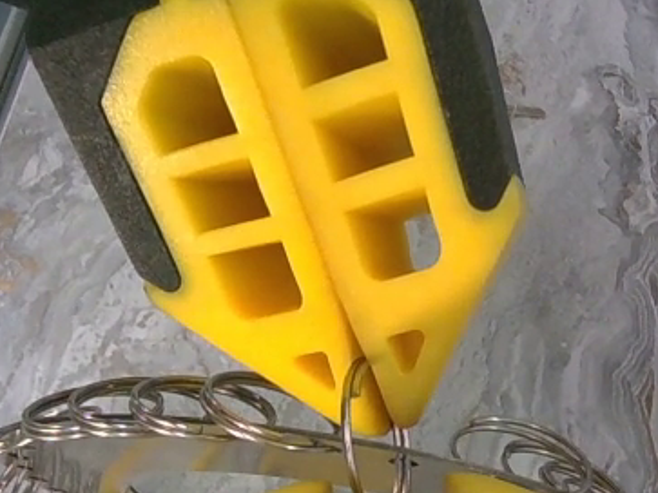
Q1. What depth would a depth sensor at the camera report for pixel [258, 124]? Report lengths in meters.
A1. 0.084 m

Q2. How far is pixel [274, 124] from where the picture was taken? Report lengths in meters.
A2. 0.084 m

Q3. Which is the closer of the two, pixel [649, 64] or pixel [294, 164]?
A3. pixel [294, 164]

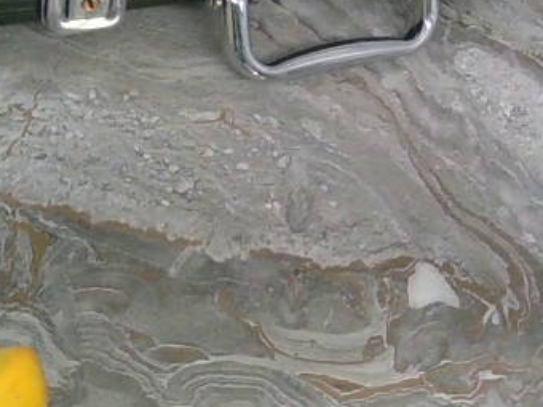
Q4. What depth would a depth sensor at the camera report for pixel [186, 40]? Report lengths in meters.
A4. 0.244 m

Q5. How far is pixel [217, 34] from where the picture was taken? Report lengths in meters.
A5. 0.250 m

Q6. Which is the closer of the two, pixel [337, 190] or pixel [323, 395]?
A6. pixel [323, 395]

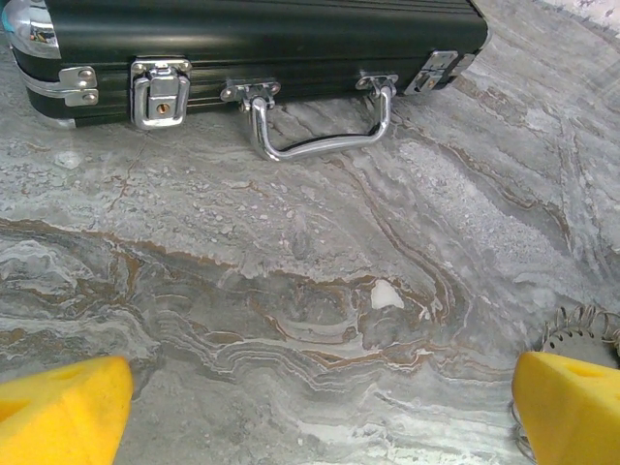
Q7. What depth would a depth sensor at the camera report for pixel [397, 224]? Report lengths in meters.
A7. 0.246 m

Q8. How far is pixel [387, 257] from where the picture was taken? Report lengths in meters.
A8. 0.232 m

Q9. Which is the closer of the two, pixel [247, 445] or pixel [542, 156]?
A9. pixel [247, 445]

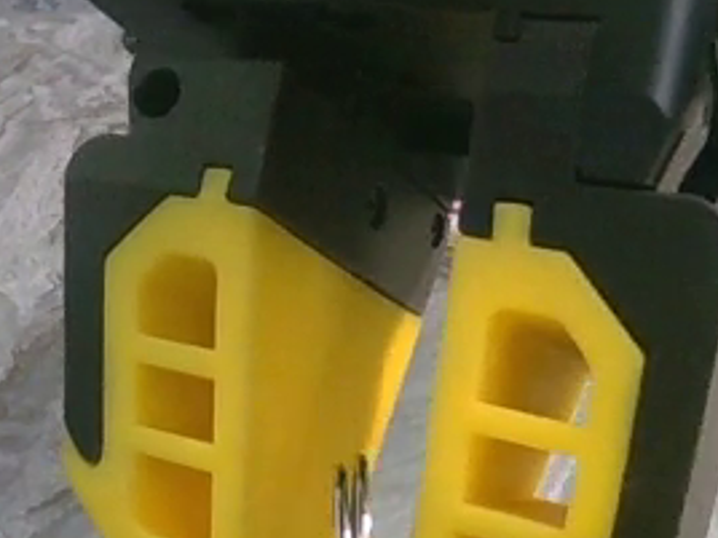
Q10. What depth would a depth sensor at the camera report for pixel [298, 282]? Report lengths in meters.
A10. 0.120 m

Q11. How far is pixel [175, 507] from where the picture was taken? Report lengths in meters.
A11. 0.122 m

